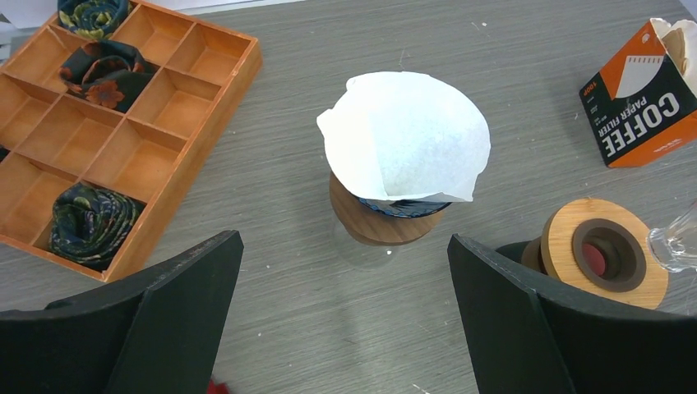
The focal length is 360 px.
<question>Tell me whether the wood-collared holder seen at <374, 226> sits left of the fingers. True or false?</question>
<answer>False.</answer>
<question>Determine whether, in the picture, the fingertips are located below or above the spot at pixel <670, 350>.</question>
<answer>Above.</answer>
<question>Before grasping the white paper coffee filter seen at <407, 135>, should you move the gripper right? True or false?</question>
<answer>True.</answer>
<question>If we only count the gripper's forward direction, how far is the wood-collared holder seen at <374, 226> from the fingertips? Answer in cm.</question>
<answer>8.1 cm.</answer>
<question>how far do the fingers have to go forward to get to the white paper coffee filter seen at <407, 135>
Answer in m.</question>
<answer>0.130 m.</answer>
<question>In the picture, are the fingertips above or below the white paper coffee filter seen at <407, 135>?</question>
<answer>Below.</answer>
